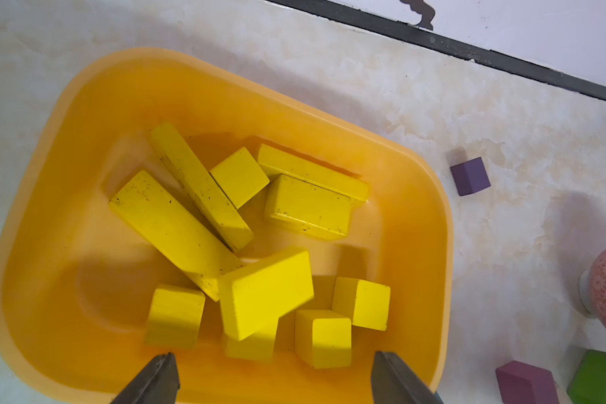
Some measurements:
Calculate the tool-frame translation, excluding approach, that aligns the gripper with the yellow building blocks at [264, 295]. 0.4 cm left; 2.7 cm down
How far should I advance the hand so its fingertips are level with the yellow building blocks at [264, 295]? 6.3 cm
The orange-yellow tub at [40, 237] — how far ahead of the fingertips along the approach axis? 5.5 cm
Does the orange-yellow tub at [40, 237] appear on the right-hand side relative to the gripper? No
